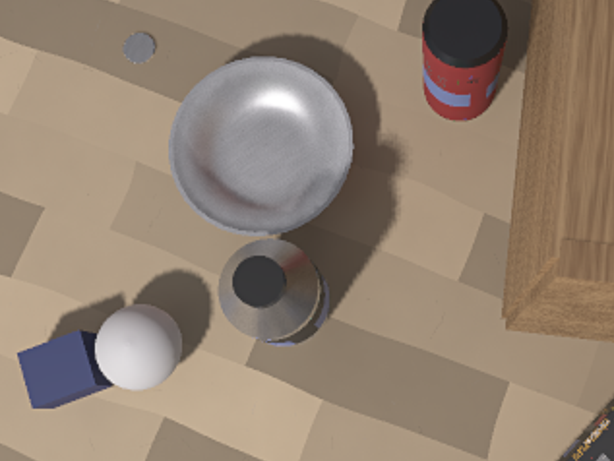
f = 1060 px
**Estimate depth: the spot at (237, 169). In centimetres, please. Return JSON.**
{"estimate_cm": 77.5}

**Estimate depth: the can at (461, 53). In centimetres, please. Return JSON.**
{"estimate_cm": 63.7}

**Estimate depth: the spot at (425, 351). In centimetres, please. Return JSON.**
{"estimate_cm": 74.3}

